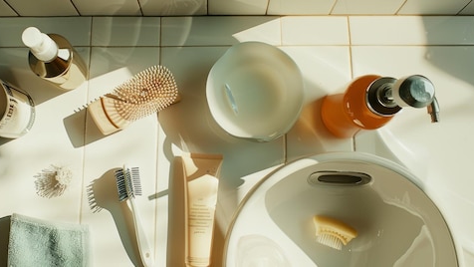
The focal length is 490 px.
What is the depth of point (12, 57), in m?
0.64
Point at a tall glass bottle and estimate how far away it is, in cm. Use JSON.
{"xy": [375, 103], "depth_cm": 52.8}
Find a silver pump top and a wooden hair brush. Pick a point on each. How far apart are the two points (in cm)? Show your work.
Silver pump top: pixel (402, 96), depth ~ 47.5 cm
Wooden hair brush: pixel (134, 100), depth ~ 59.6 cm
Offset in the image plane ~ 27.3 cm
Depth offset = 59.6 - 47.5 = 12.1 cm
Total distance = sqrt(offset in the image plane**2 + depth offset**2) = sqrt(27.3**2 + 12.1**2) = 29.9 cm
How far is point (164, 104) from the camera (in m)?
0.61
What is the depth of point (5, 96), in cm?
56.8
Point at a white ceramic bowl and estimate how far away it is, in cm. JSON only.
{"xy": [255, 92], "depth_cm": 60.5}
